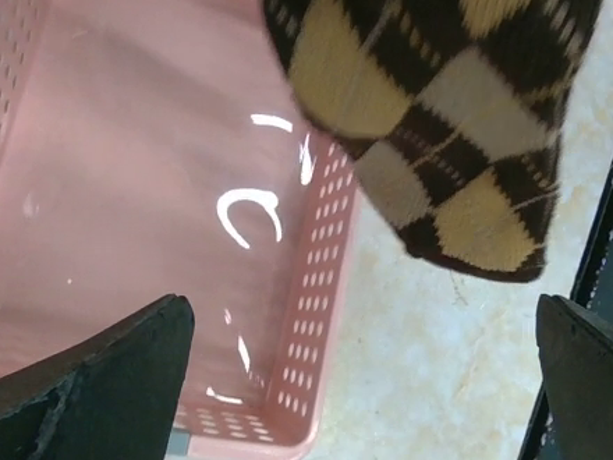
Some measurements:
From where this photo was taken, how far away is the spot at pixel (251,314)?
I'd say 398 millimetres.
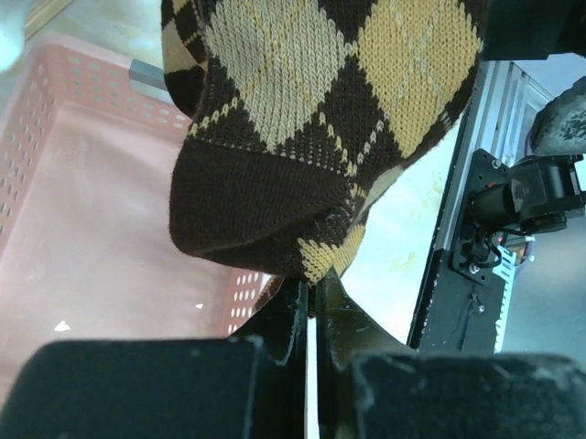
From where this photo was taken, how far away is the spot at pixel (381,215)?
I'd say 487 millimetres.
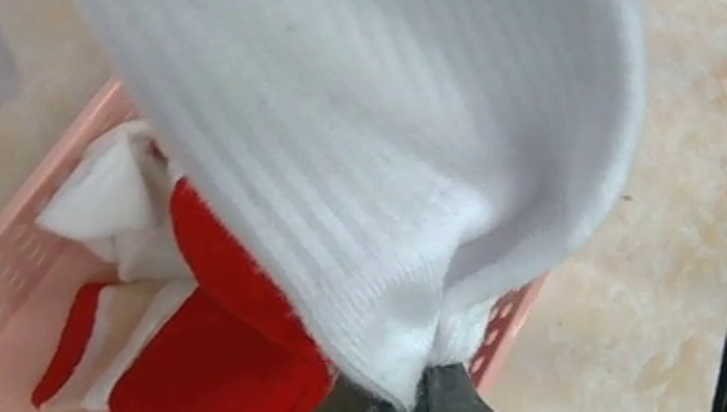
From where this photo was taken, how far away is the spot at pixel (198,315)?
I'd say 367 millimetres.
